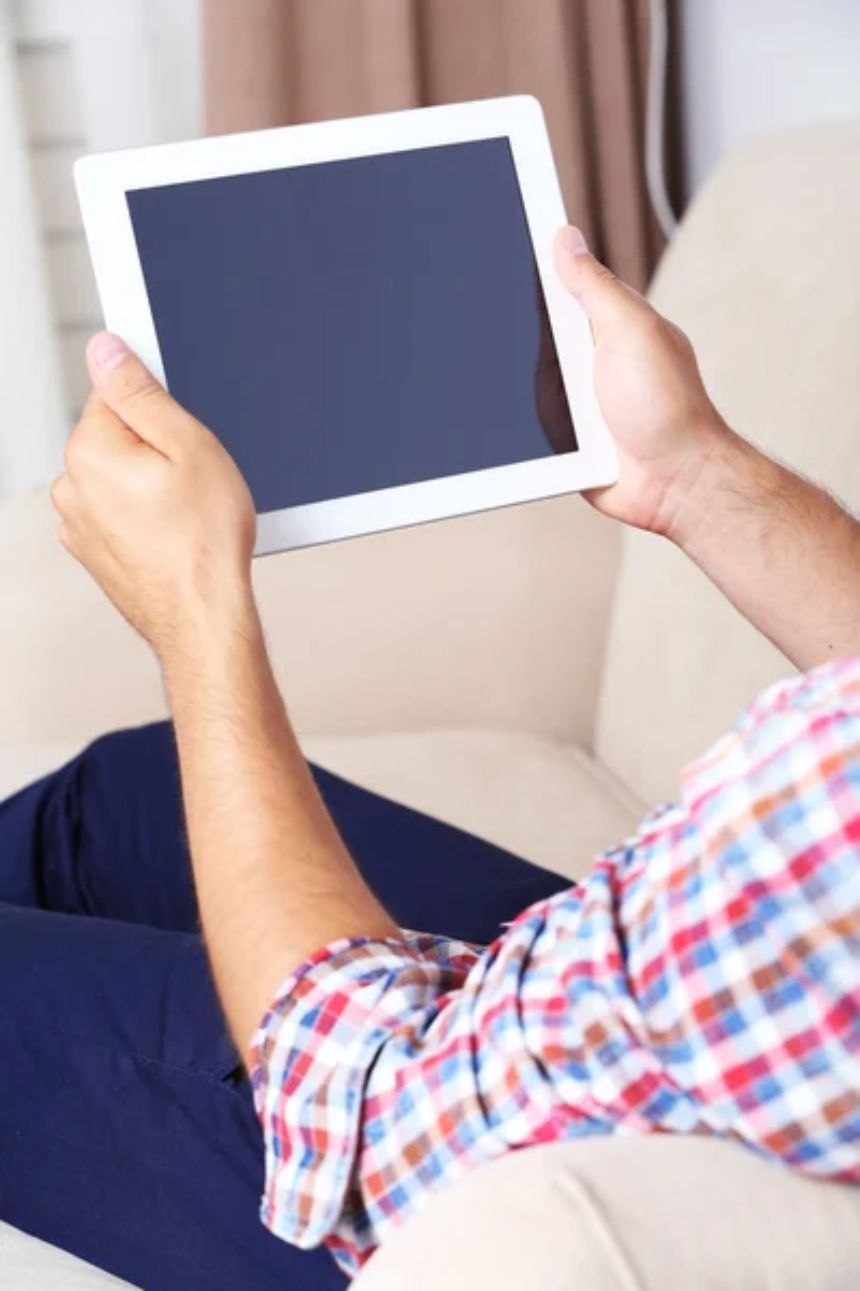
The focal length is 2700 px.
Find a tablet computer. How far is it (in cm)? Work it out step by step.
Pixel: (360, 313)
Edge pixels: (76, 179), (609, 437)
Size in the image = √((609 - 76)² + (437 - 179)²) = 592 px
Real size ≈ 28.8 cm
Depth = focal length × real size / size in the image = 2700 × 28.8 / 592 = 131.4 cm
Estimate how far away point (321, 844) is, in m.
1.173
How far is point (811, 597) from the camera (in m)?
1.346
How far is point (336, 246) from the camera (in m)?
1.309
